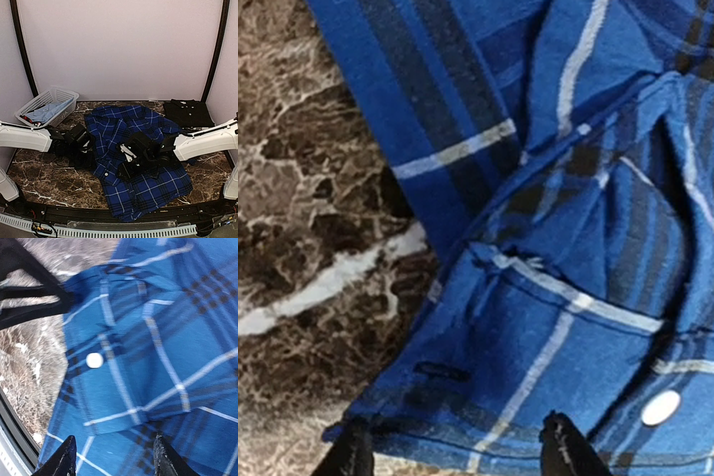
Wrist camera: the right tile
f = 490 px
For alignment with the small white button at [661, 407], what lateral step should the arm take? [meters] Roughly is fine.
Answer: 0.06 meters right.
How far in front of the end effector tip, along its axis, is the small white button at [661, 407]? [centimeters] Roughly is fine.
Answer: Roughly 2 centimeters.
